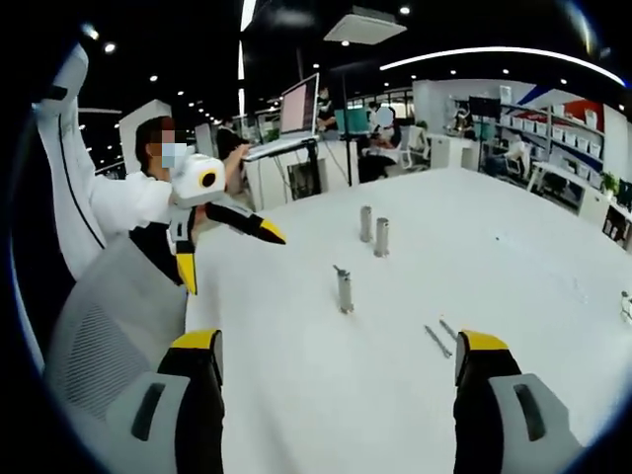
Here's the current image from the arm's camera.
Can you estimate how far pixel (345,178) is from the monitor at (298,108)? 155cm.
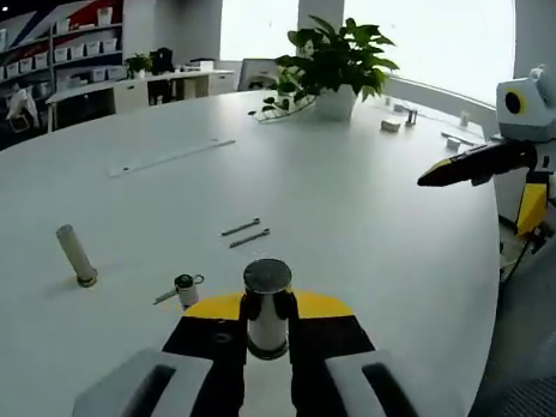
Can you estimate how far pixel (77,333) is from pixel (133,363)? 18cm.
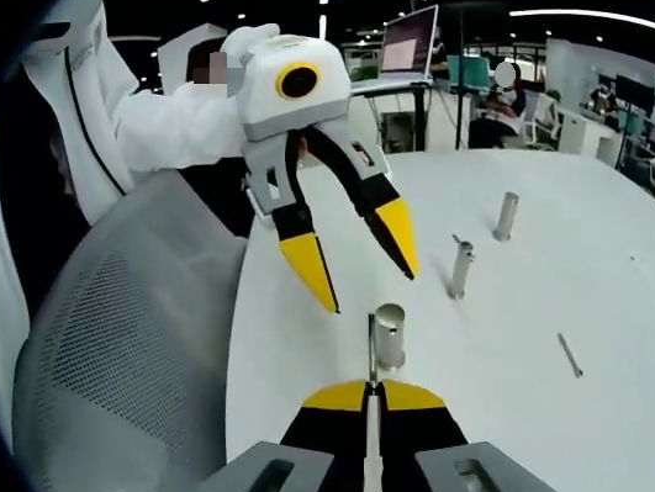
Can you estimate how far pixel (464,398) is from the short upright metal pin at (390,336)? 8cm.
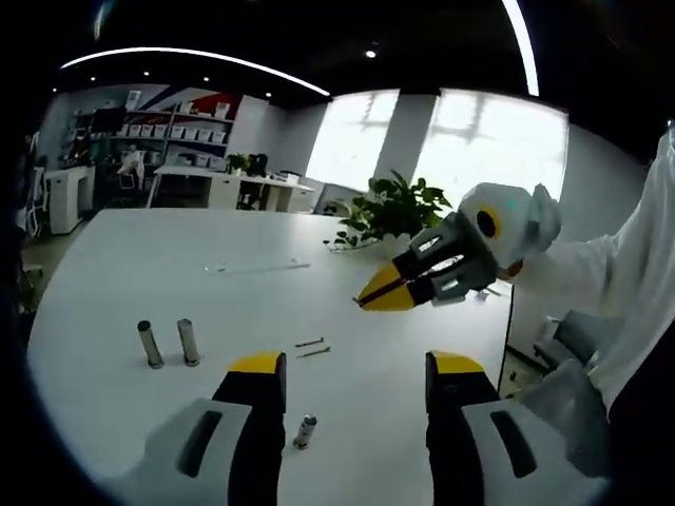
Can you estimate how far pixel (269,112) is from pixel (355,122)? 263cm.
